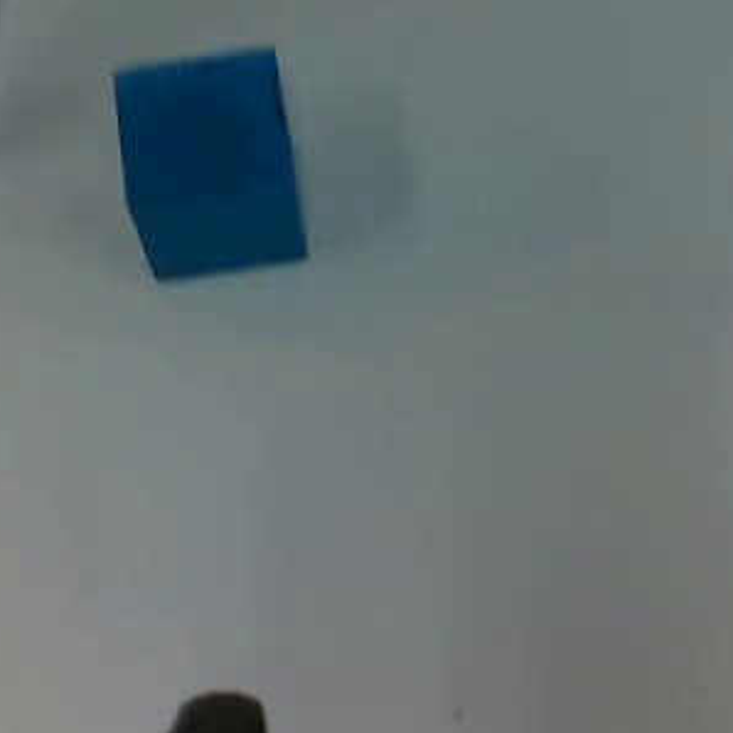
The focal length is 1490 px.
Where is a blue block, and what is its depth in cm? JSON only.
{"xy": [205, 131], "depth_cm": 43.5}
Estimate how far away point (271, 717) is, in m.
0.406
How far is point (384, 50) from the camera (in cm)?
50.4
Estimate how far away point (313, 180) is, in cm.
48.3
